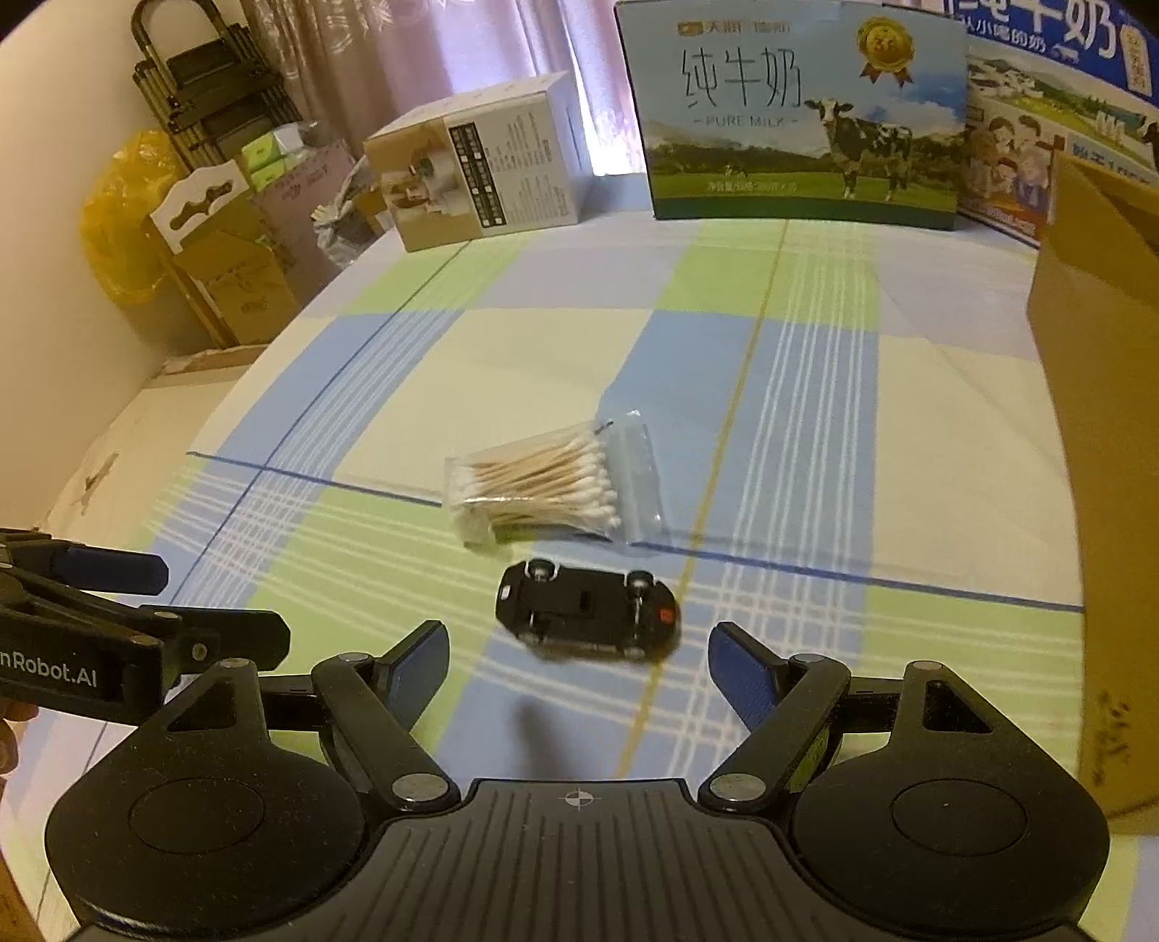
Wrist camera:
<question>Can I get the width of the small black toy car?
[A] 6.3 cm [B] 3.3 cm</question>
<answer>[B] 3.3 cm</answer>
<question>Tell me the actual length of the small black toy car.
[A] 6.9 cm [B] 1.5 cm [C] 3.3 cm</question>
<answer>[A] 6.9 cm</answer>
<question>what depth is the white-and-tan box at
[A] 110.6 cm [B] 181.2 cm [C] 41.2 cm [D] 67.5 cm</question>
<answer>[C] 41.2 cm</answer>
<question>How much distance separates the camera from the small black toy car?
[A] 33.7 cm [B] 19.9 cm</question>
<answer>[B] 19.9 cm</answer>
